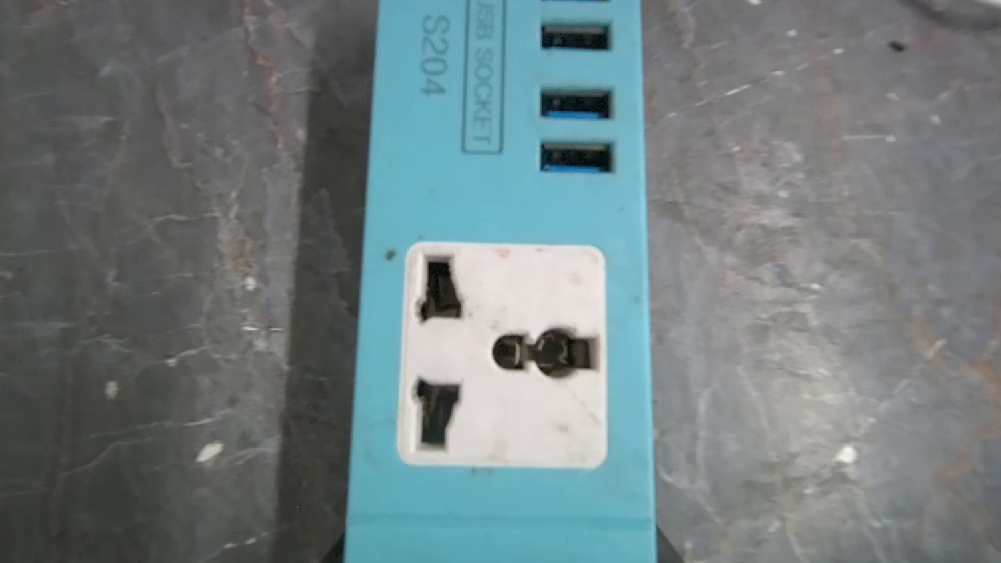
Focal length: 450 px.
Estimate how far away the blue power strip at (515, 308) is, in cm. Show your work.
True size ~ 4.5 cm
Edge pixels: (359, 308), (649, 308)
Size in pixels = 649 - 359 = 290 px
Distance = focal length * true size / size in pixels = 450 * 4.5 / 290 = 7.0 cm
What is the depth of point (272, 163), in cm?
10.6
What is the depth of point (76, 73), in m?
0.108
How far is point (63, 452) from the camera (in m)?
0.096
